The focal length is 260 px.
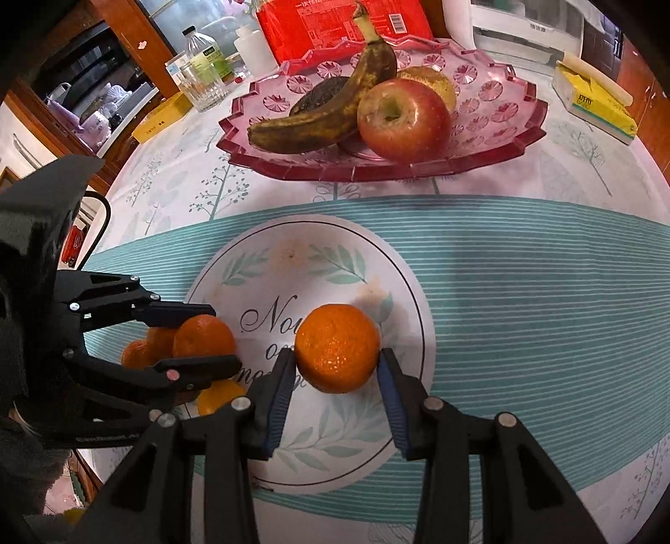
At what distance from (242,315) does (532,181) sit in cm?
26.6

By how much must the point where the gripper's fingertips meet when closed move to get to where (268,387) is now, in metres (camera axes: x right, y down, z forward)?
(-0.026, 0.000, -0.042)

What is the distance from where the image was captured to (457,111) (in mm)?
187

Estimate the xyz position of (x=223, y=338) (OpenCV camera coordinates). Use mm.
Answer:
(-73, 33, 153)

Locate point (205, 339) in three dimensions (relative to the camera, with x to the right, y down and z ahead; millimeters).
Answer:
(-82, 33, 145)

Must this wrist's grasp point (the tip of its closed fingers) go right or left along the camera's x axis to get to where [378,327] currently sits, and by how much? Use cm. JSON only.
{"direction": "right", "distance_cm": 2.5}

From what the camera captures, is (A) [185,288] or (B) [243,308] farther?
(A) [185,288]

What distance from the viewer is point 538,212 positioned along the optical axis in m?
0.149

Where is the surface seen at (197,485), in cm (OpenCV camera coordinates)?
(-11.3, 16.1, 13.9)

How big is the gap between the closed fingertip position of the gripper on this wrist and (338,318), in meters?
0.027

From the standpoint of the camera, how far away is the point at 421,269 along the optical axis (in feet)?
0.524

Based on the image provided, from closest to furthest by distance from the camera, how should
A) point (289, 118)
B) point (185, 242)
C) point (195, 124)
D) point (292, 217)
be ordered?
1. point (289, 118)
2. point (292, 217)
3. point (185, 242)
4. point (195, 124)

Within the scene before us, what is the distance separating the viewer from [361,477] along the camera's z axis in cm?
12.3

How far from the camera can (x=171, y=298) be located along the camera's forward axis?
0.684 feet

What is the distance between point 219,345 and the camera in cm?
14.8

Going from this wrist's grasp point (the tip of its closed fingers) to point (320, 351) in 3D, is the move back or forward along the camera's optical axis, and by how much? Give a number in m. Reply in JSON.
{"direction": "back", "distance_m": 0.021}

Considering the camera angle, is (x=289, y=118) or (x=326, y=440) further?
(x=289, y=118)

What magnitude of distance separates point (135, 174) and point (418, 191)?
1.769ft

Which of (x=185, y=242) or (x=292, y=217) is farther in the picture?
(x=185, y=242)

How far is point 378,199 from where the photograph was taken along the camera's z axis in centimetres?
18.7

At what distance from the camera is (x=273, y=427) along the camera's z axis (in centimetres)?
7.3

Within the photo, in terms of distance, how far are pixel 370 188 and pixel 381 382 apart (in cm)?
14.8

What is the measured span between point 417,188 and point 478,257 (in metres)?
0.073

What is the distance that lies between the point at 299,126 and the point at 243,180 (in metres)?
0.108

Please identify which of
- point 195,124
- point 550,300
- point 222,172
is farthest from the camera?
point 195,124

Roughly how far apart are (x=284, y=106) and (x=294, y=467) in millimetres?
317

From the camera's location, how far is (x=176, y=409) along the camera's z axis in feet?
0.546
